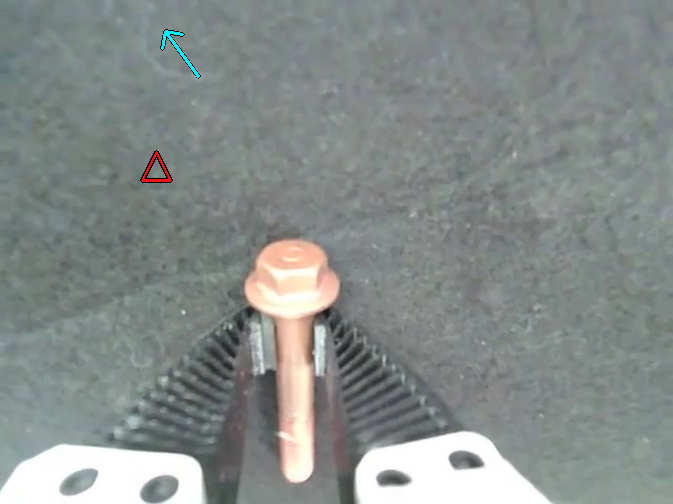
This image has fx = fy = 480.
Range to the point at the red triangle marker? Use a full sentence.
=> Measured from the camera, the point at the red triangle marker is 12.7 cm away.
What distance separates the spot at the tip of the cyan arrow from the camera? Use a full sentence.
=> The distance from the camera to the spot at the tip of the cyan arrow is 11.3 cm.
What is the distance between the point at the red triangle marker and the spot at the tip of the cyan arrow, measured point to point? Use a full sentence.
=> As the crow flies, the point at the red triangle marker to the spot at the tip of the cyan arrow is 3.4 cm.
